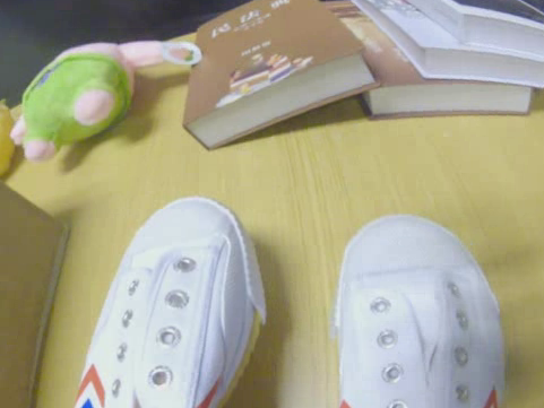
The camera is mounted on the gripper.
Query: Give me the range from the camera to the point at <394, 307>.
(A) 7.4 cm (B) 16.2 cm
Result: (B) 16.2 cm
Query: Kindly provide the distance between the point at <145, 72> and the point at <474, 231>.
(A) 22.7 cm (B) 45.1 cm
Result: (B) 45.1 cm
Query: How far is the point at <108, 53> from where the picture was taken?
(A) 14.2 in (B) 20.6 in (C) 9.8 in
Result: (A) 14.2 in
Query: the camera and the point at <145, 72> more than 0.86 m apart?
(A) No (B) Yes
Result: (A) No
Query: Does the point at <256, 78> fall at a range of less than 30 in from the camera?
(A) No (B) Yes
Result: (B) Yes
